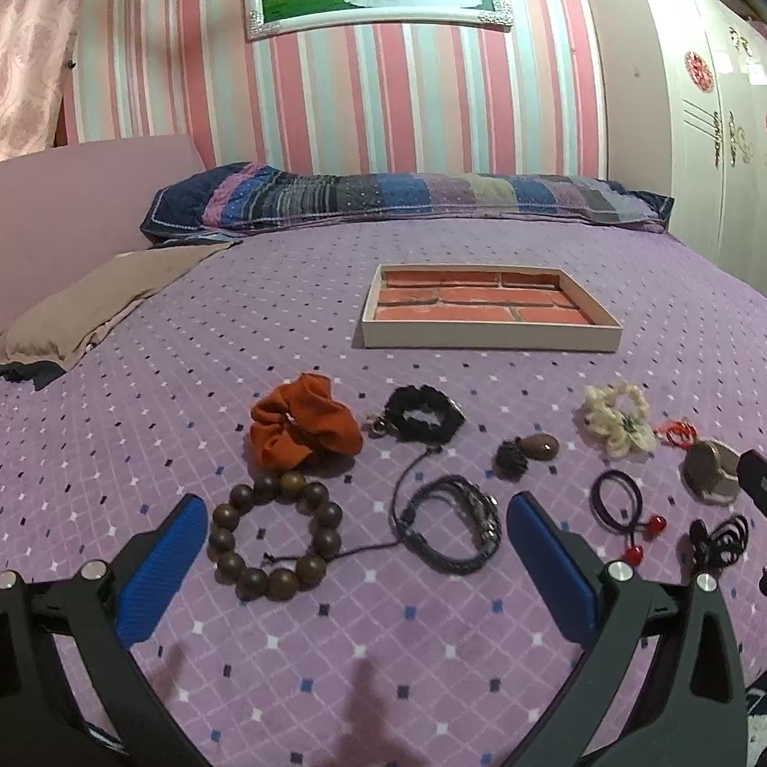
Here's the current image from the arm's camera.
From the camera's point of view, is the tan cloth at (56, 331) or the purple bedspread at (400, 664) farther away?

tan cloth

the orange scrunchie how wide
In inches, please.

2.2

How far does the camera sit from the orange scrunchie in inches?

10.2

